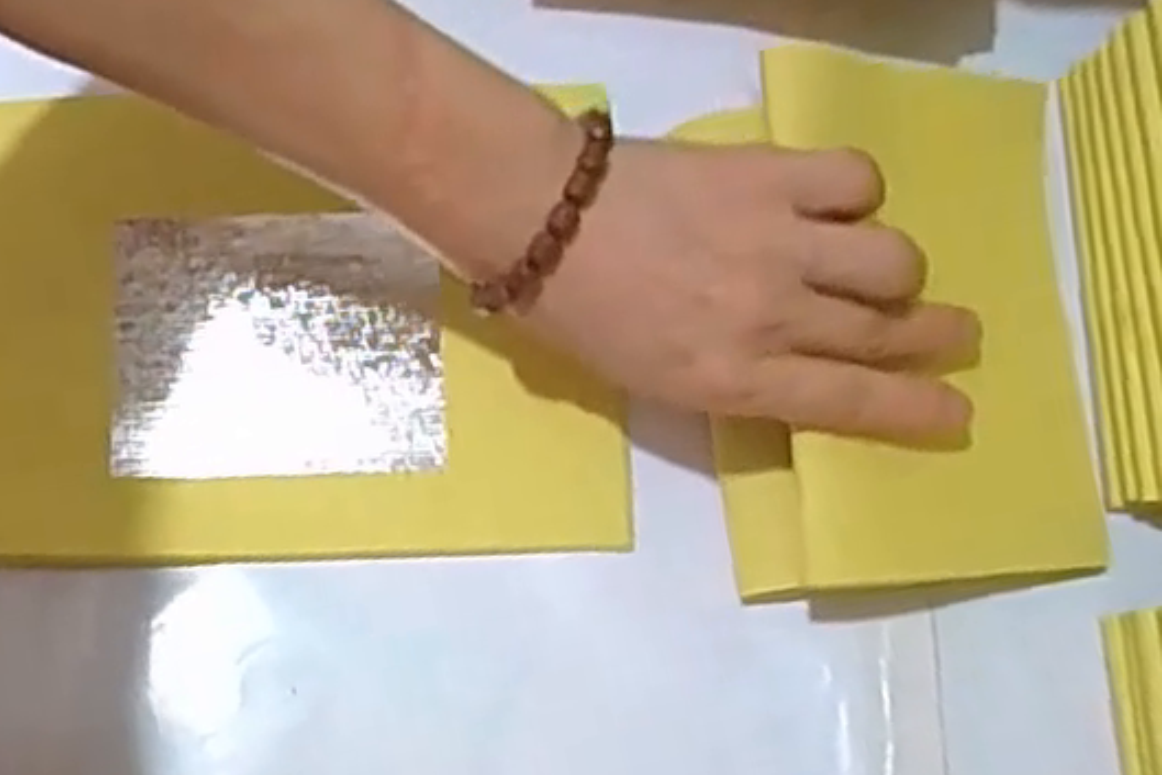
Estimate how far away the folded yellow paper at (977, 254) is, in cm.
42.8
